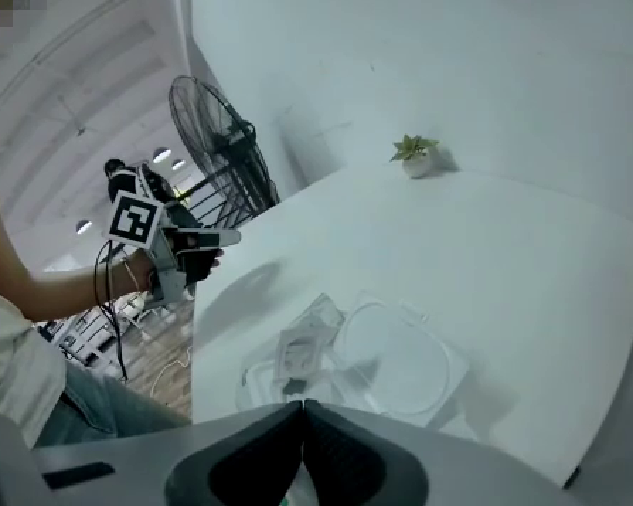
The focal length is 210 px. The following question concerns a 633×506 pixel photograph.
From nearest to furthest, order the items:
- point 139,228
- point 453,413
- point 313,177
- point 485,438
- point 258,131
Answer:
point 485,438, point 453,413, point 139,228, point 313,177, point 258,131

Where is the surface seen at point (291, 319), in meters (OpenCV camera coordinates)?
(-0.029, 0.076, 0.235)

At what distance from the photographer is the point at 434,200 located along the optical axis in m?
0.34

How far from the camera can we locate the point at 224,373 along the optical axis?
200mm

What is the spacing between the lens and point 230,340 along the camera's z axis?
24.2 cm

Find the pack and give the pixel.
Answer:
(302, 352)

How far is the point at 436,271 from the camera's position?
212mm

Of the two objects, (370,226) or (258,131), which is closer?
(370,226)

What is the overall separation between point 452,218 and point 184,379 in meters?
1.73

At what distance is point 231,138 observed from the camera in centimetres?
94.2

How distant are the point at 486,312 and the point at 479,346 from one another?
35mm

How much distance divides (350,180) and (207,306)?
48.7 centimetres

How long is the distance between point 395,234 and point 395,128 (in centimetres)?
35.0

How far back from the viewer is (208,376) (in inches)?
8.05

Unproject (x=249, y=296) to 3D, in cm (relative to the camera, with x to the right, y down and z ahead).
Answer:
(-10.0, 6.4, 30.7)

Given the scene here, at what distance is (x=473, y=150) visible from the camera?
35.4cm

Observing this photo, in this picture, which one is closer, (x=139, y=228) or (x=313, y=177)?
(x=139, y=228)

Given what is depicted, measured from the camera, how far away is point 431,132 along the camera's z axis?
0.42 m
